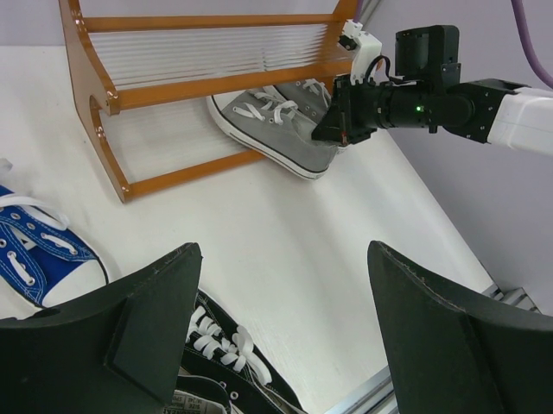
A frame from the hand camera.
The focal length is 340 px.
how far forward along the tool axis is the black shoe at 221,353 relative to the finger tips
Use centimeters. 3.2
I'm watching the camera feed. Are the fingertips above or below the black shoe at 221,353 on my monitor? above
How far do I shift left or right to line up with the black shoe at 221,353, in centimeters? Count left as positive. 6.6
